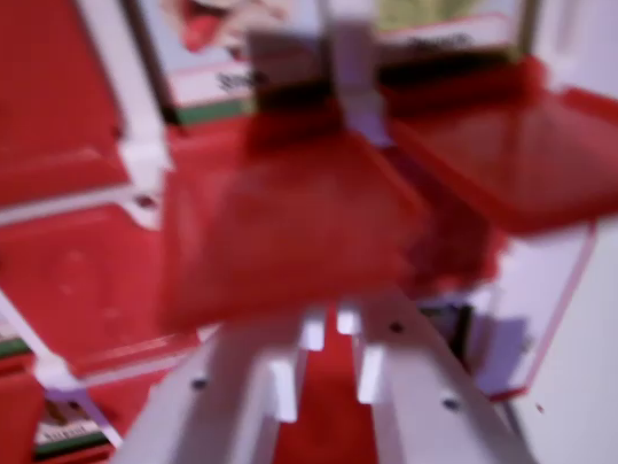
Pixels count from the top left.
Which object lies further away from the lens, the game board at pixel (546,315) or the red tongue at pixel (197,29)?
game board
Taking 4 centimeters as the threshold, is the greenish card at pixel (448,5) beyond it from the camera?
Yes
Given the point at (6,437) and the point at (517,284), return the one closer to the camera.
point at (6,437)
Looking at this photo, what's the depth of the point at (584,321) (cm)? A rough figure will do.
14
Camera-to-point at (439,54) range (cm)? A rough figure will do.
6
